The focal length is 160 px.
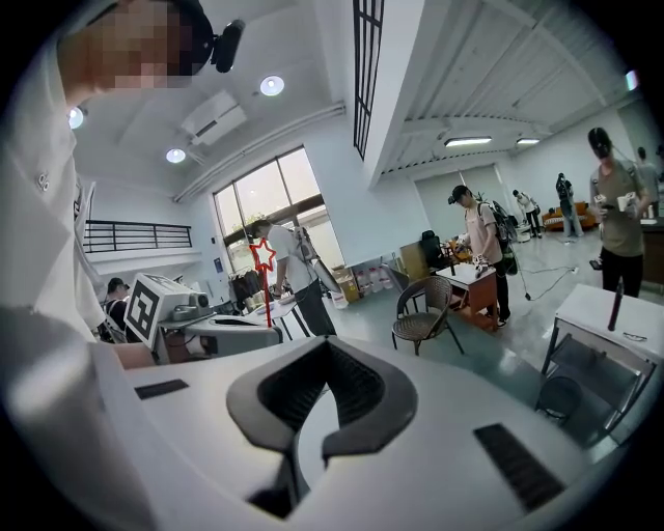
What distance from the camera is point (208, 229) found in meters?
4.503

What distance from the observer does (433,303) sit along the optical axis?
1.165 metres

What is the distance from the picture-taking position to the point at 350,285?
129.62 inches

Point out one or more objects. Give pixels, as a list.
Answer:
- star [264,252]

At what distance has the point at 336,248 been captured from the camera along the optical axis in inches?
165.79

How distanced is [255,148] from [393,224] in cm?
438.1

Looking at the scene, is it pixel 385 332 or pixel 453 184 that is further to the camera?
pixel 453 184

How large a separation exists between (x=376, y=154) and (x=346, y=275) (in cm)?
253.4

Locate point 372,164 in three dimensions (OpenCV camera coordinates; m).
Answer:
(0.806, -1.797, 2.619)

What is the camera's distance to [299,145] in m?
4.002

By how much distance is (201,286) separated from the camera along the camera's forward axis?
456.1 cm

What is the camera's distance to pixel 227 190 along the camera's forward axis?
15.010 ft

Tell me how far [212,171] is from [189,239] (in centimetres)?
252.4

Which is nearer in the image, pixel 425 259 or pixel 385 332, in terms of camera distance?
pixel 385 332

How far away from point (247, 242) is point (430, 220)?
17.528 feet

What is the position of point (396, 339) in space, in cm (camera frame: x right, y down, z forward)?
(75.3, 89.3, 158.1)

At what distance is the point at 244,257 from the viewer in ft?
15.282

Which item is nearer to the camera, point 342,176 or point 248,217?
point 342,176
